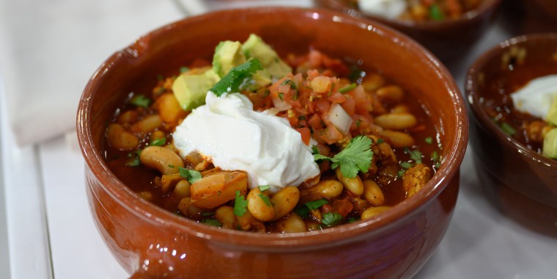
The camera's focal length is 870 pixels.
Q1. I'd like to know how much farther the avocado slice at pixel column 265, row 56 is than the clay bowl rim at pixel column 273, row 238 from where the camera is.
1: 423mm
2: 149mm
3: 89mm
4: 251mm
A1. 3

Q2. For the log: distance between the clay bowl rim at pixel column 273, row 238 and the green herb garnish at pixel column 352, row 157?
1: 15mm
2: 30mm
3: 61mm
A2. 3

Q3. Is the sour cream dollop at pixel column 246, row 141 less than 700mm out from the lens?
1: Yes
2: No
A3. 1

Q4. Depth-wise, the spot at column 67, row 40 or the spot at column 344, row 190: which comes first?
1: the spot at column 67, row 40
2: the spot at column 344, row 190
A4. 2

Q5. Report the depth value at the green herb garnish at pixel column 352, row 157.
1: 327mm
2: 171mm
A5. 1

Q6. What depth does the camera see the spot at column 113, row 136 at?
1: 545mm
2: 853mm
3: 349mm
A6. 3

